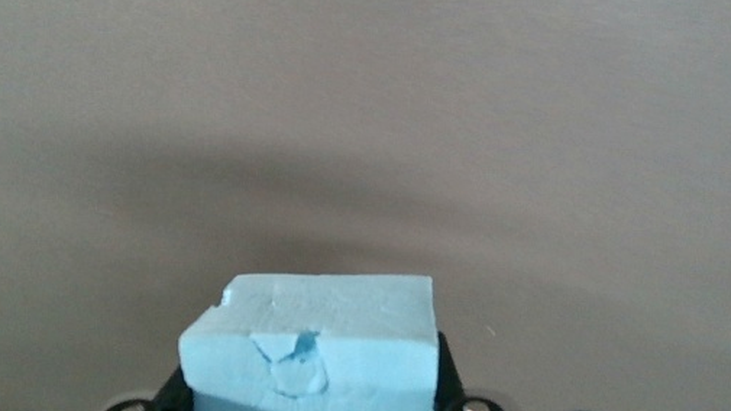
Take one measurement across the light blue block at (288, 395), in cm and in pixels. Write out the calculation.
Physical size ≈ 5.5 cm
Edges: (196, 395), (433, 395)
Size in the image = 433 - 196 = 237 px
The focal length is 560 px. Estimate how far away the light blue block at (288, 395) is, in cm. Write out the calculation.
Depth = focal length · physical size / size in the image = 560 · 5.5 / 237 = 13.0 cm
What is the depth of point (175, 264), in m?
0.282
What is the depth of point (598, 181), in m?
0.251
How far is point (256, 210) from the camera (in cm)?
27.2
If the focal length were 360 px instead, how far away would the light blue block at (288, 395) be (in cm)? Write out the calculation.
Depth = focal length · physical size / size in the image = 360 · 5.5 / 237 = 8.4 cm
